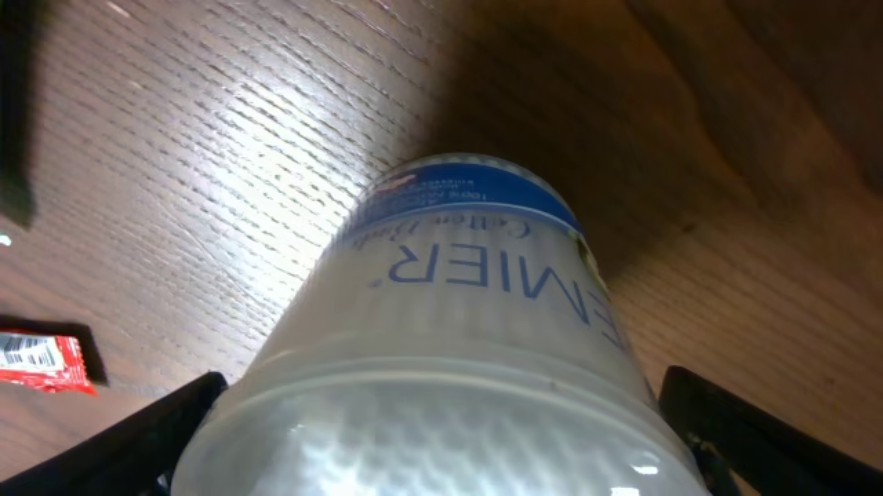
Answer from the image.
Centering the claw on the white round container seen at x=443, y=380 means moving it 0.0 in to the right and 1.2 in up.
